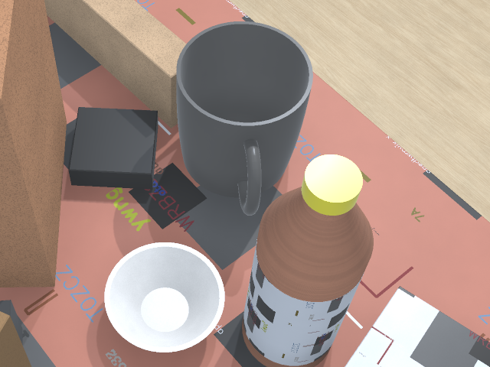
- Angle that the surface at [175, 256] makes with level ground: 50°
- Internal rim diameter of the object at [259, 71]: 0.09 m
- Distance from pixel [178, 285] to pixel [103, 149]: 0.13 m
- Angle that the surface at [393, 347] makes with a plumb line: 90°
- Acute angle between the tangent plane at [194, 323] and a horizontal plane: 49°
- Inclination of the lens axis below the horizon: 57°
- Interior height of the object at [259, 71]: 0.10 m
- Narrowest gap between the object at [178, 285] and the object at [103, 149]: 0.06 m
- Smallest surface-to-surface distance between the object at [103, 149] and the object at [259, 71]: 0.02 m
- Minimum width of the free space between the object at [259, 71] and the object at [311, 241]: 0.04 m
